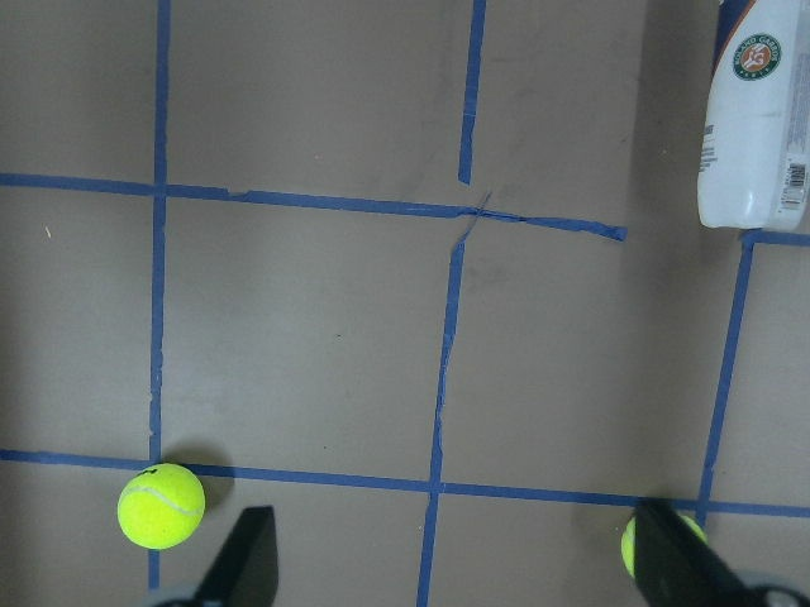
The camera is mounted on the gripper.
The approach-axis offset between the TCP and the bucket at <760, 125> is 26 centimeters.
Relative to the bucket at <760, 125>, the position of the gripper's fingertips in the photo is lower.
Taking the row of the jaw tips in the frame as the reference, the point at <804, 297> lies above it.
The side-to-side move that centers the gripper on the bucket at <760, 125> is 23 centimeters to the right.
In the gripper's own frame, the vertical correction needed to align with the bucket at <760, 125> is 16 centimeters up.
